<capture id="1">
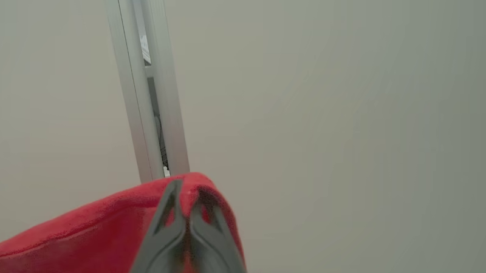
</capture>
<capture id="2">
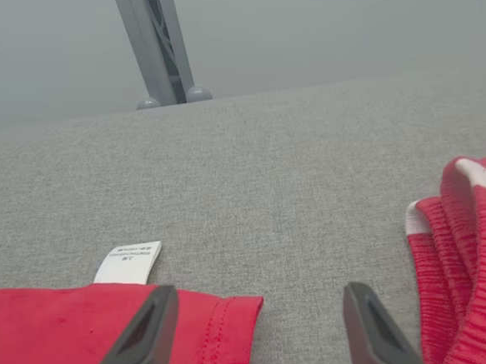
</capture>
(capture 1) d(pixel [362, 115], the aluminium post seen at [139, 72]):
323 millimeters.
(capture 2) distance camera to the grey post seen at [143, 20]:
598 millimeters.
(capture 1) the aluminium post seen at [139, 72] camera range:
431 millimeters.
